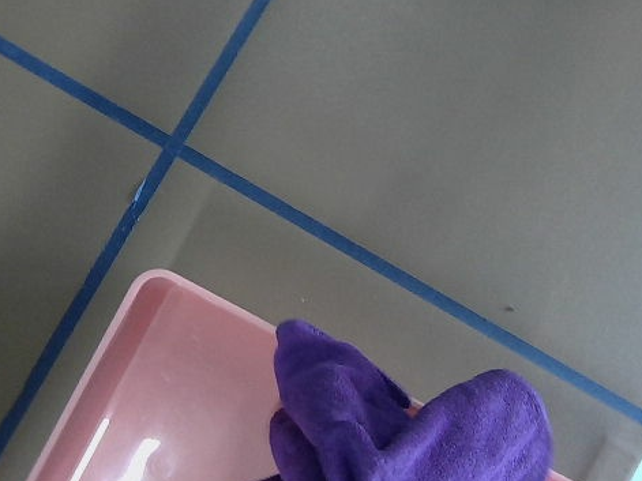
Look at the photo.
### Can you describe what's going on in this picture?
A fuzzy purple item sits at the bottom of the view, over a shiny pink tray. The tray rests on a grey surface crossed by blue lines. A bit of something pale green peeks in at the lower right corner.

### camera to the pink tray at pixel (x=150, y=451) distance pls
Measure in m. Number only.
0.406

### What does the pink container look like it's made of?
It looks like smooth, shiny plastic.

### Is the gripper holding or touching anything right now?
I can't tell, because no gripper fingers are clearly visible, though a fuzzy purple item is right at the bottom edge of the view.

